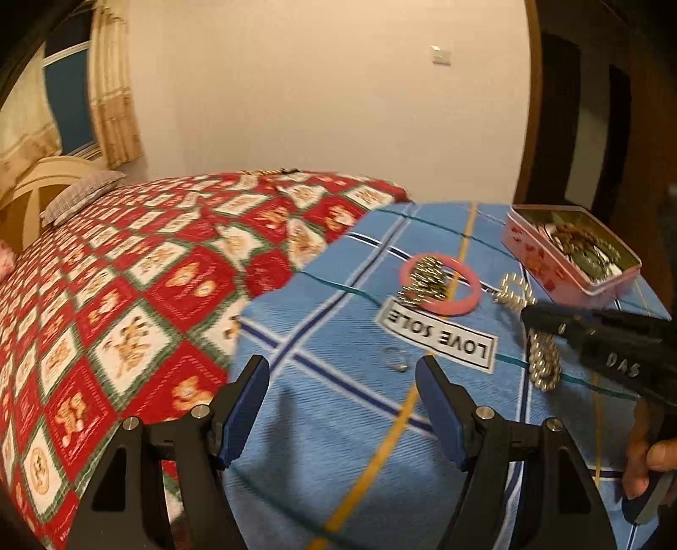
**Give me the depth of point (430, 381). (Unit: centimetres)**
9.7 cm or so.

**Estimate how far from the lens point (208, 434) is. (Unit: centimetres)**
The depth is 6.5 cm.

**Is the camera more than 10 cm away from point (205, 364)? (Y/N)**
Y

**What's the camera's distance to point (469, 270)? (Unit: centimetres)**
Approximately 23.7 cm.

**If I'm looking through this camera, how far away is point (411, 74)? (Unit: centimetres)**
Estimated at 88.9 cm.

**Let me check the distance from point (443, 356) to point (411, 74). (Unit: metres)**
Best guess: 1.333 m.

